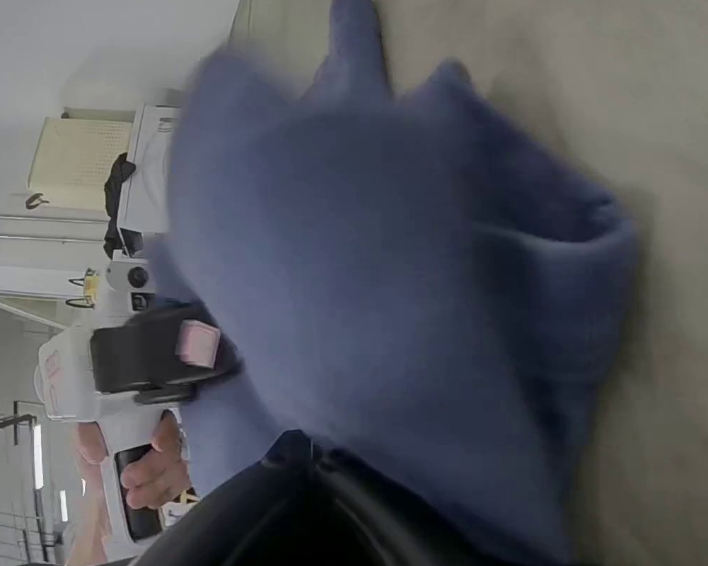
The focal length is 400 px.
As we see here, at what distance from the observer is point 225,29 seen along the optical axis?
1.192 meters

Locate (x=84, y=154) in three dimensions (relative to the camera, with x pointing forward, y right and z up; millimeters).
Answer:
(1420, -1162, 556)

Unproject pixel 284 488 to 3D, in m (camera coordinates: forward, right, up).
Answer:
(0.082, -0.015, -0.047)

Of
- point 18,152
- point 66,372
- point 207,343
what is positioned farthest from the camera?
point 18,152

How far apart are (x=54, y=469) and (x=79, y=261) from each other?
4.063 metres

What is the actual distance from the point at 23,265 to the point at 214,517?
2511mm

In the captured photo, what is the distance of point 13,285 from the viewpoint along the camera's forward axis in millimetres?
2076

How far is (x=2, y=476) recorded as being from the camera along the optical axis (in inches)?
140.01

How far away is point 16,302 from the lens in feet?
10.110

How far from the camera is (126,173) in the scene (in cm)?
127.6

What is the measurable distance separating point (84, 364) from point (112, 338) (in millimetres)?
38

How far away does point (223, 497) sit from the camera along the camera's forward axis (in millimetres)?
74

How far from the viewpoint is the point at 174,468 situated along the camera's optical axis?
0.852 ft

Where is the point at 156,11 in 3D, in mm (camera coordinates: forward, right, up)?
(1053, -658, 933)

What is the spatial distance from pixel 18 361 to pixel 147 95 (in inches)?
194.77

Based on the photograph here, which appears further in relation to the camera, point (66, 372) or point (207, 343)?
point (66, 372)

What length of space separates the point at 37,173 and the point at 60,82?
1.366ft

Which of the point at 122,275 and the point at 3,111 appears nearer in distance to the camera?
the point at 122,275

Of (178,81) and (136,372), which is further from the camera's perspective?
(178,81)

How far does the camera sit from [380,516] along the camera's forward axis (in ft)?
0.235

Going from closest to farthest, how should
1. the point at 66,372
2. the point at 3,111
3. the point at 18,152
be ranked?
the point at 66,372, the point at 3,111, the point at 18,152

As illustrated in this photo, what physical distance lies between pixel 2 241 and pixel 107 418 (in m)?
2.417

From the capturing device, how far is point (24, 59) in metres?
1.076
